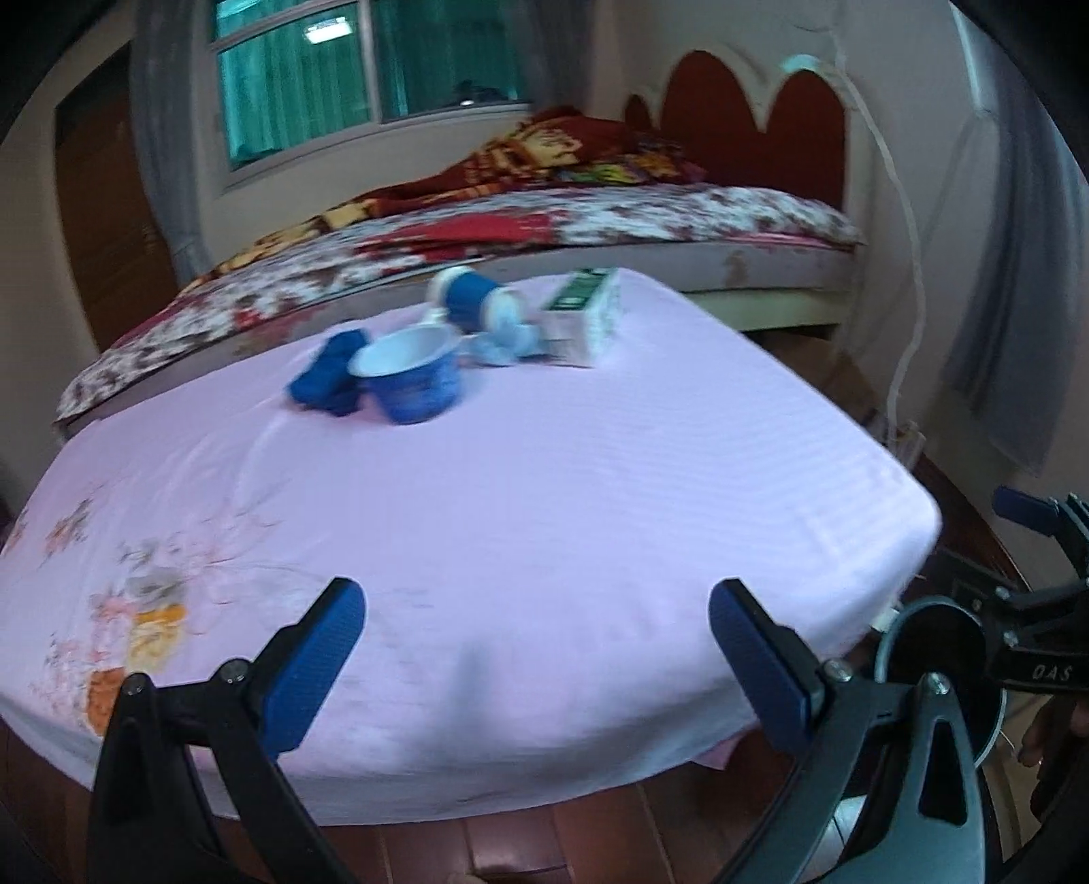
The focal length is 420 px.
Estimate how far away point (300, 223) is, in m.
1.39
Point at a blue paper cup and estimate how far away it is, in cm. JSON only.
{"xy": [410, 369], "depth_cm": 27.7}
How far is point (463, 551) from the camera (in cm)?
21.5
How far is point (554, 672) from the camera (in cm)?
16.0
